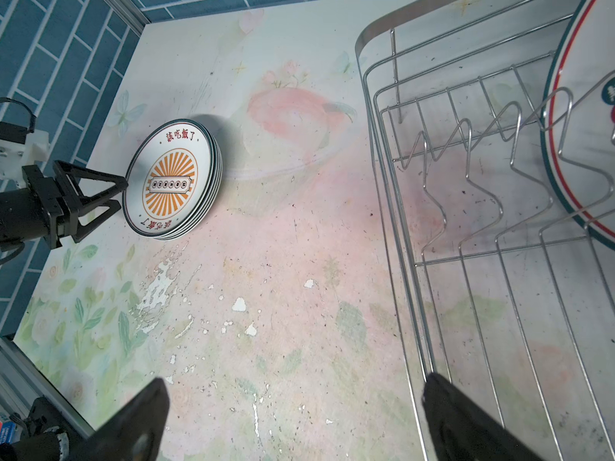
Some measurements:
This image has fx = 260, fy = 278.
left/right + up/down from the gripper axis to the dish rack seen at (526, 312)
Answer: Right: 21.3 cm, down: 7.1 cm
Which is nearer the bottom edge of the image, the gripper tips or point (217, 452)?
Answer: Point (217, 452)
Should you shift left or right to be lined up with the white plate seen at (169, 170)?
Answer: Left
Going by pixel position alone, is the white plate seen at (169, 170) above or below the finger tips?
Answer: Above
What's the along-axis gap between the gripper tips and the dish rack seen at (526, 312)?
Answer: 11.8 cm
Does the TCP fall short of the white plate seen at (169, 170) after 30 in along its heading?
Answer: Nope
